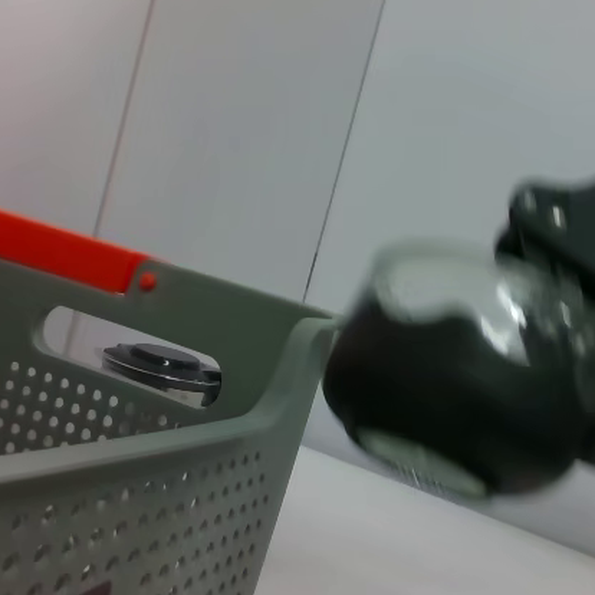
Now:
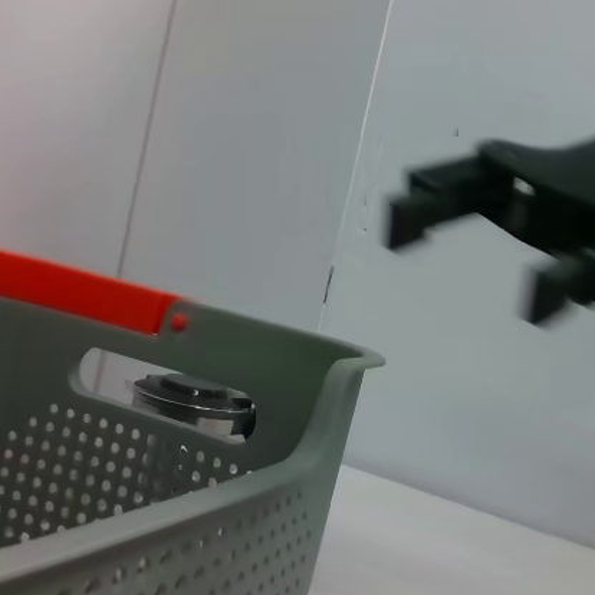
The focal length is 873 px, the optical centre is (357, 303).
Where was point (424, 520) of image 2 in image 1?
[396, 509]
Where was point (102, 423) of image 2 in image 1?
[63, 383]
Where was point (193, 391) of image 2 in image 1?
[163, 361]
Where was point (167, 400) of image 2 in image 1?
[136, 368]
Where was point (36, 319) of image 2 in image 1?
[1, 274]
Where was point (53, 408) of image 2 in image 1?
[14, 366]
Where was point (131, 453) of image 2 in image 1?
[92, 415]
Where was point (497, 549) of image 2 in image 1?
[468, 540]
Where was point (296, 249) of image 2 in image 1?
[281, 231]
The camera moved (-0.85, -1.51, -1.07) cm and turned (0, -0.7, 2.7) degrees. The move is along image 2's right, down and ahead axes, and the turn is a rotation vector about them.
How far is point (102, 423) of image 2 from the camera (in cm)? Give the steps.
In image 1: (63, 383)
Lens distortion: small
Corrected for the turn = (63, 383) rotated by (0, 0.7, -2.7) degrees = (79, 396)
Parallax in y = 396 − 423 = -27 px
Pixels from centre = 396 − 303 = 93 px
Depth = (focal length × move down − pixels from centre × move ahead) / parallax = (873 × (-1.51) − 93 × (-1.07)) / (-27) = (-1318.23 − (-99.51)) / (-27) = -1218.72 / (-27) = 45.1 cm
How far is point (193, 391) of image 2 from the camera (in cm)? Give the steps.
In image 1: (163, 361)
Lens distortion: small
Corrected for the turn = (163, 361) rotated by (0, 0.7, -2.7) degrees = (177, 370)
Parallax in y = 370 − 391 = -21 px
Pixels from centre = 370 − 303 = 67 px
Depth = (focal length × move down − pixels from centre × move ahead) / parallax = (873 × (-1.51) − 67 × (-1.07)) / (-21) = (-1318.23 − (-71.69)) / (-21) = -1246.54 / (-21) = 59.4 cm
